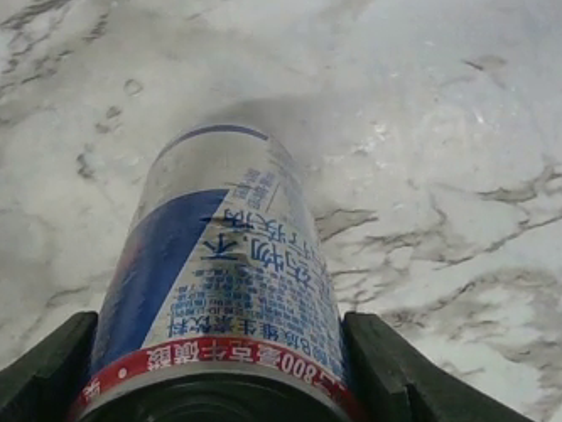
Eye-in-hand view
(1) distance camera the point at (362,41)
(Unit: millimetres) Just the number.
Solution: 231
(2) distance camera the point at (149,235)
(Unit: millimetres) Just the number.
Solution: 141
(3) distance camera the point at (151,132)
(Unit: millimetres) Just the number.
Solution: 240
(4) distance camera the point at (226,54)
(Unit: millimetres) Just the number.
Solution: 231
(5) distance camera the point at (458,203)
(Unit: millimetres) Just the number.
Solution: 255
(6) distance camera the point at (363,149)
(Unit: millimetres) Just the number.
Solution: 246
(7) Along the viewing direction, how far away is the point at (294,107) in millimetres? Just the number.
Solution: 239
